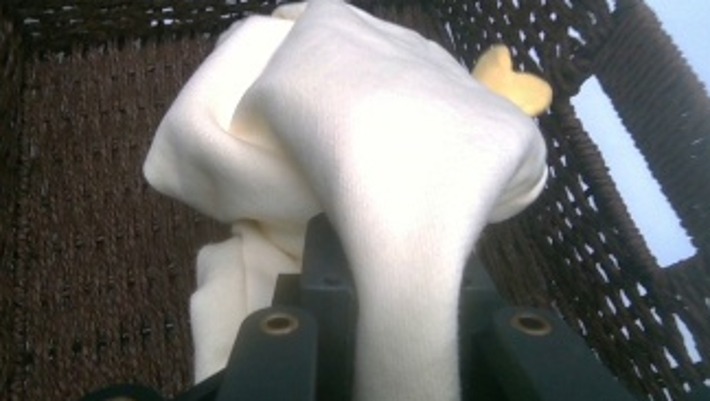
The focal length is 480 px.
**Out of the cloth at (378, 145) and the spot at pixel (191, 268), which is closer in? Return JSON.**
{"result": "cloth at (378, 145)"}

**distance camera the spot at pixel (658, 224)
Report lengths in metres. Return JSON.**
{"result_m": 0.264}

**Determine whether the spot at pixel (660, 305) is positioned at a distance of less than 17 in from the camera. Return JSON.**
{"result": true}

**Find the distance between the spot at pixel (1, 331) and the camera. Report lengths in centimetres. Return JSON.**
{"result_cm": 18.7}

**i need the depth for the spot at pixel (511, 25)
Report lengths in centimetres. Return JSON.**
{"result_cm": 23.9}

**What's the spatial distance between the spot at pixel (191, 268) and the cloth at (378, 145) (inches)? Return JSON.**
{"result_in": 6.4}

